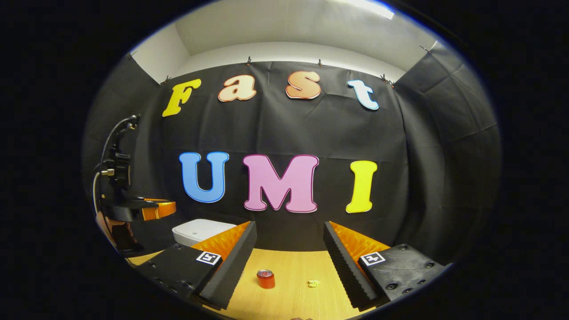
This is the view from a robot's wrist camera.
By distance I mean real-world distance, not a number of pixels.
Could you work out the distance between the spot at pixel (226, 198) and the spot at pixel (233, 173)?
6.2 inches
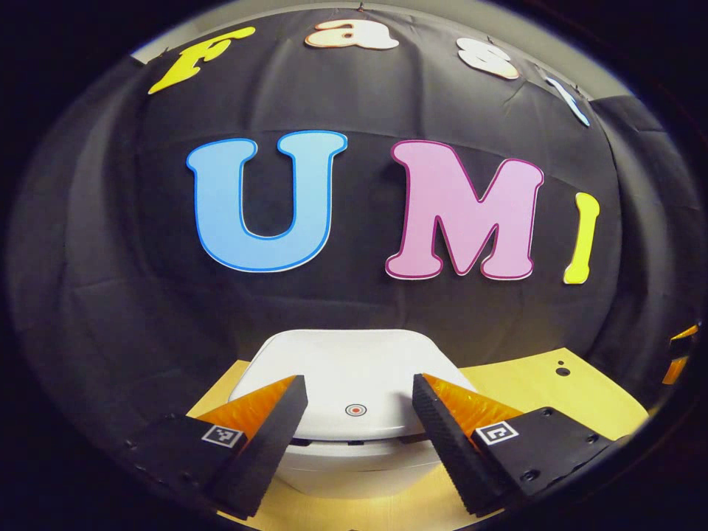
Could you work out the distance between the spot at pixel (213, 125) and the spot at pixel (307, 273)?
16.9 inches
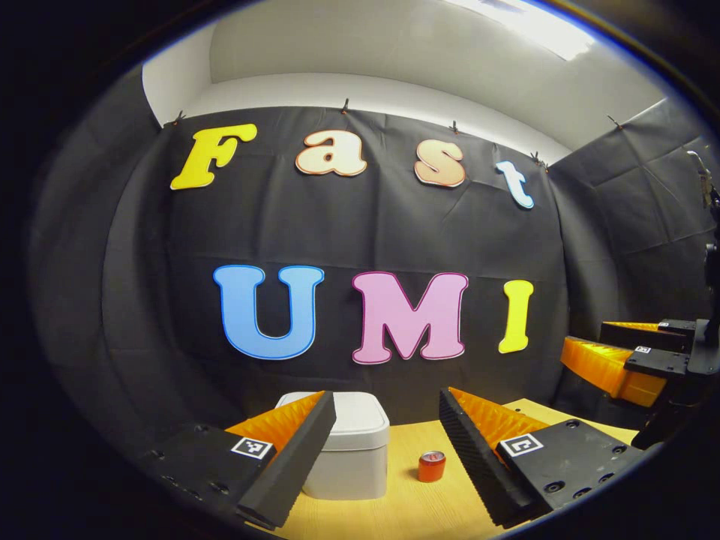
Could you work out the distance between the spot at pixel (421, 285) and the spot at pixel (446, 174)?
18.6 inches
